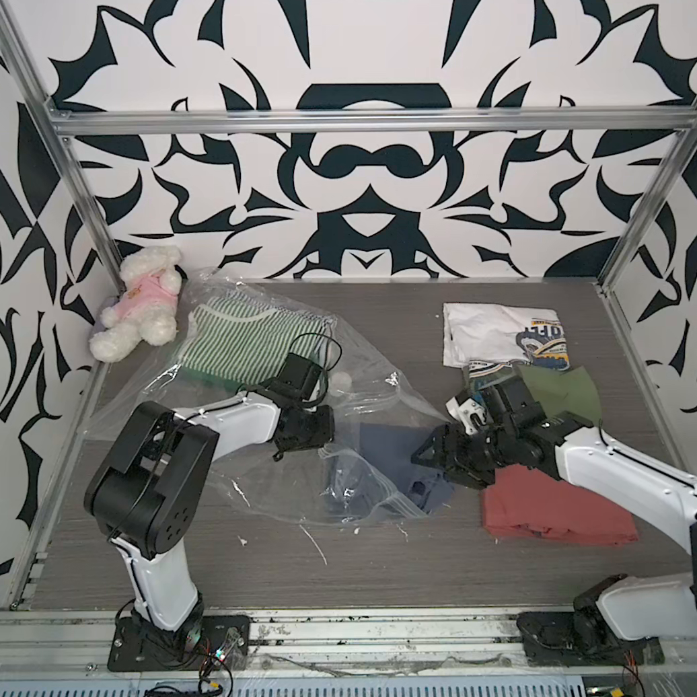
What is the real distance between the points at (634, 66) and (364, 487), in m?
0.867
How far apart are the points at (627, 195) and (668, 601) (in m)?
0.845
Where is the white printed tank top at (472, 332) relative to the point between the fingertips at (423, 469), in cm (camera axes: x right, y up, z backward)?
14.8, 22.6, -27.1
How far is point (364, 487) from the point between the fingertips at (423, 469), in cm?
10.4
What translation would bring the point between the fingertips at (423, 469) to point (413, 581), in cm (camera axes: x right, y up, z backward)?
-2.0, -17.0, 2.9
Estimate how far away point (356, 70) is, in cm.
89.3
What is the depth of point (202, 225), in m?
1.144
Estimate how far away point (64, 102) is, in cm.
92.7
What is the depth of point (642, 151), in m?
1.014
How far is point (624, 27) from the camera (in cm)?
84.4
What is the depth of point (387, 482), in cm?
81.5
